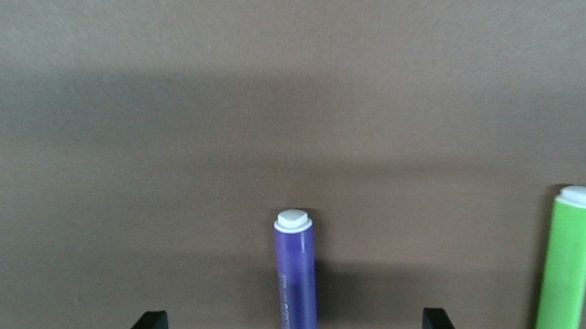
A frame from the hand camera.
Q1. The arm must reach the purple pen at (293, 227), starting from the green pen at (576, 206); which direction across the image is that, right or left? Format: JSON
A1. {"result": "left"}

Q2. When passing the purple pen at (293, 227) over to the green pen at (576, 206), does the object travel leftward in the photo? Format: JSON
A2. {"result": "no"}

